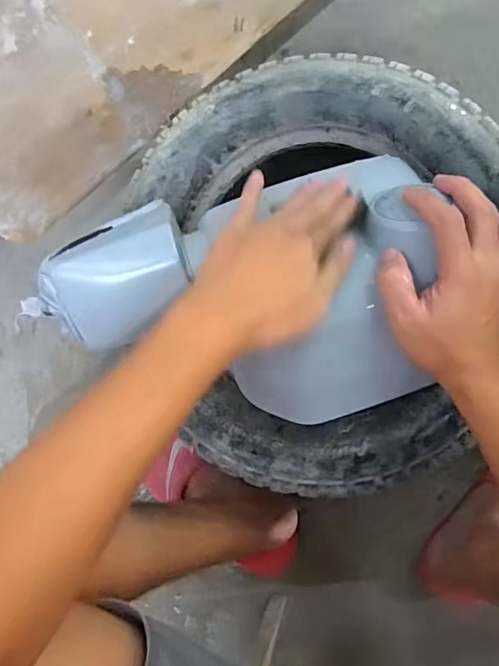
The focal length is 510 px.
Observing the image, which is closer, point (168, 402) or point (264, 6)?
point (168, 402)

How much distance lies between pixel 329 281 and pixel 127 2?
1.364 ft

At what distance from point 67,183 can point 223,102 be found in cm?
19.4

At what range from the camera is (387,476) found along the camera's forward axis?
1.554ft

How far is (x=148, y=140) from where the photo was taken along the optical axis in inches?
21.57

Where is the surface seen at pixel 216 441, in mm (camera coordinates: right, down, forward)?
(-31, 101, 506)

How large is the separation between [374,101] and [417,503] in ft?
1.64

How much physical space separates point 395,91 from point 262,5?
0.18 meters

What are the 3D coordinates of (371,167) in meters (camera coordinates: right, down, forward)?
(0.112, -0.151, 0.448)

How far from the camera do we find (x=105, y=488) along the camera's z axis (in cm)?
29.2

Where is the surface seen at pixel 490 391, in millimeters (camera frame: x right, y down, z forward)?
(170, 40, 358)

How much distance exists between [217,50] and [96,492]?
18.02 inches

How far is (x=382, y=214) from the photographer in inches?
15.34

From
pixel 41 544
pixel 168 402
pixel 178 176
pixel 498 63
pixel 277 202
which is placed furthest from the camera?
pixel 498 63

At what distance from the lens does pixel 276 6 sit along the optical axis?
51.1 cm

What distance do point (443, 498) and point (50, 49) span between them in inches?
27.87

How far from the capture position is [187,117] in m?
0.51

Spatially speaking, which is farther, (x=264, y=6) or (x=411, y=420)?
(x=264, y=6)

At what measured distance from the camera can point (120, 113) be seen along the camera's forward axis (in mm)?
545

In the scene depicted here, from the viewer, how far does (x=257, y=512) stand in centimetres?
61.2

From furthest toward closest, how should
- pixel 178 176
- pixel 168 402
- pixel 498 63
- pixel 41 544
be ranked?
pixel 498 63 > pixel 178 176 > pixel 168 402 > pixel 41 544

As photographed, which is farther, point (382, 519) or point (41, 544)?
point (382, 519)

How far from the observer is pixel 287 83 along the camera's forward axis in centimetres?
47.4
